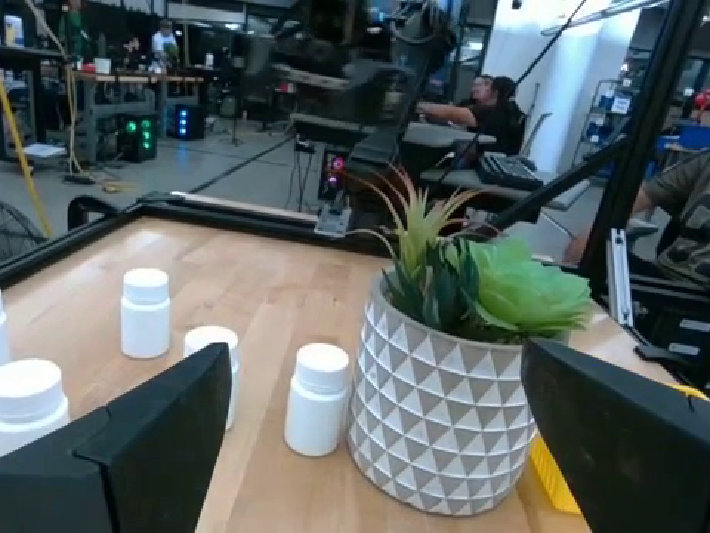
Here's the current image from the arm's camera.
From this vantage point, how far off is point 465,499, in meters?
Approximately 0.300 meters.

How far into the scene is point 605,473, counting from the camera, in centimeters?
Approximately 8.1 centimeters.

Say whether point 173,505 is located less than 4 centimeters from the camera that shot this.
Nope.

